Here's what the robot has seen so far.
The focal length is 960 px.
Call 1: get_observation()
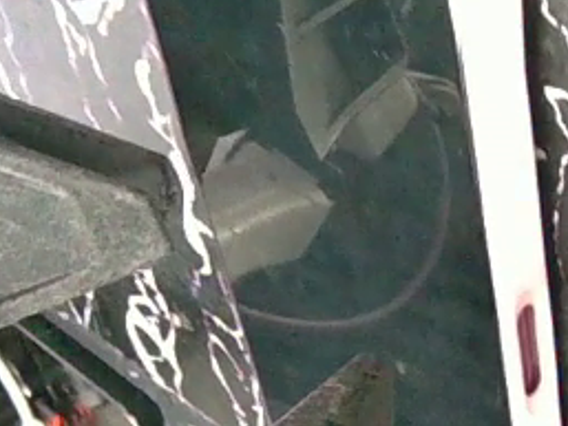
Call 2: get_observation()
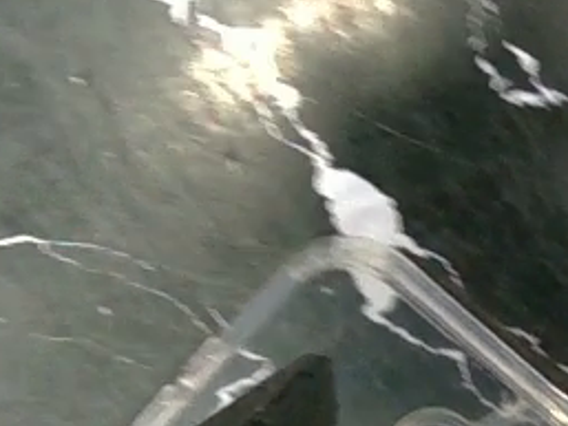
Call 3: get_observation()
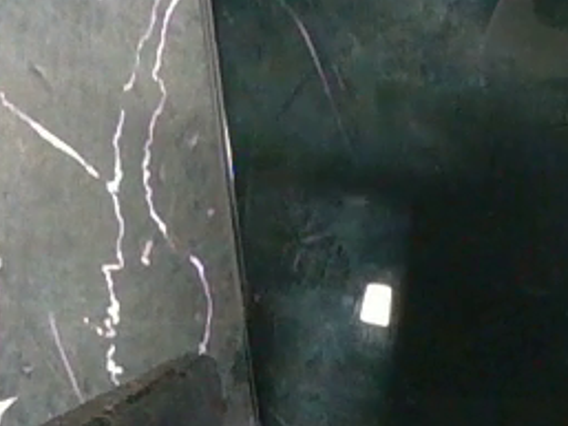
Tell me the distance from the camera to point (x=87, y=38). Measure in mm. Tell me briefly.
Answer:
Maybe 154 mm.
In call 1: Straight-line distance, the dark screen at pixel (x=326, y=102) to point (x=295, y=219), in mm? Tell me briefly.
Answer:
Roughly 31 mm.
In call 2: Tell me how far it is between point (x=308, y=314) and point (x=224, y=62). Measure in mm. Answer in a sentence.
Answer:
It comes to 46 mm.
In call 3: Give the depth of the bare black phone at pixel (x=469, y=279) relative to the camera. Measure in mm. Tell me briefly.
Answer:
Estimated at 138 mm.
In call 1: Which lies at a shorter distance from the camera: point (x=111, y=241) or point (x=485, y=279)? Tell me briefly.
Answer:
Point (x=485, y=279), it seems.
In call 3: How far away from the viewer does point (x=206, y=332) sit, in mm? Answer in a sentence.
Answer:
It's roughly 163 mm from the lens.
